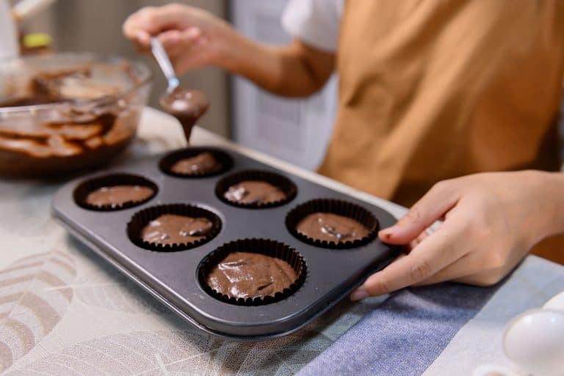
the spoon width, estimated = 0.036 metres
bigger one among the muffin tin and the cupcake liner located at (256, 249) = the muffin tin
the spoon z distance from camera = 0.684 metres
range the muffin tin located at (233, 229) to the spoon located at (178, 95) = 0.173 metres
